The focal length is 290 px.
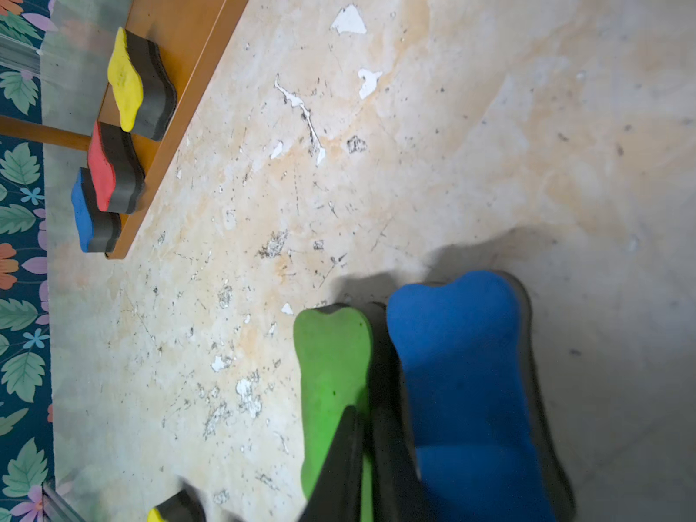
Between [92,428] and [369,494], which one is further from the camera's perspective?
[92,428]

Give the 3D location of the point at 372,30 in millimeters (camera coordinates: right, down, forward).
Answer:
(10, -86, 114)

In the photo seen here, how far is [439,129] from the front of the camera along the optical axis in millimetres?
99

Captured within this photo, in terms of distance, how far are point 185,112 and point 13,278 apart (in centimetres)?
61.8

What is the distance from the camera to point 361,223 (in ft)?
0.390

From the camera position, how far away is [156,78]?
7.61 inches

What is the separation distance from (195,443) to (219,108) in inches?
8.09

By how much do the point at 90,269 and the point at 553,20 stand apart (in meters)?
0.464

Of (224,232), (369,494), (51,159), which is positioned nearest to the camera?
(369,494)

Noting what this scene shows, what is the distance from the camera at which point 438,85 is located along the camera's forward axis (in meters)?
0.099

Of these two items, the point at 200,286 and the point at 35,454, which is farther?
the point at 35,454

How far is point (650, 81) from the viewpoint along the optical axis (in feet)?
0.221

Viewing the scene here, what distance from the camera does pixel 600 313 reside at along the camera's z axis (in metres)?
0.074

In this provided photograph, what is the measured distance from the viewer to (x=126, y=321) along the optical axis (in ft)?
0.929

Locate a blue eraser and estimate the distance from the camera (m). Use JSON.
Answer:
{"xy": [457, 362], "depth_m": 0.076}

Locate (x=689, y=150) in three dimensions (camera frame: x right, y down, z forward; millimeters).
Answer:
(79, -24, 64)

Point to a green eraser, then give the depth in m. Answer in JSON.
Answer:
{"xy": [330, 362], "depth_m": 0.100}

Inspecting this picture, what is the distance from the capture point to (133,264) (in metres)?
0.272

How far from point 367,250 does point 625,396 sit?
8.5cm
